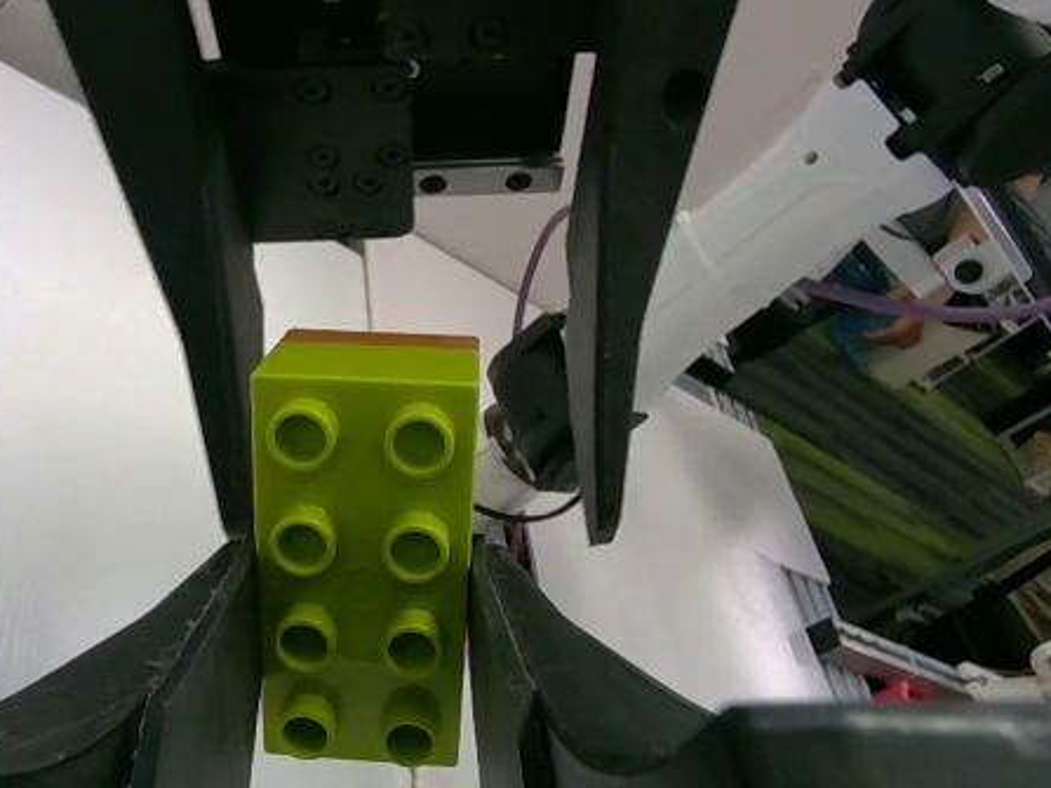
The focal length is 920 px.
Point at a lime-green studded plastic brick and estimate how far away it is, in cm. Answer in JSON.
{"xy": [363, 415], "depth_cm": 12.8}
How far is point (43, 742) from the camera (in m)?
0.071
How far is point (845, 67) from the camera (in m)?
0.418
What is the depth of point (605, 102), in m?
0.148
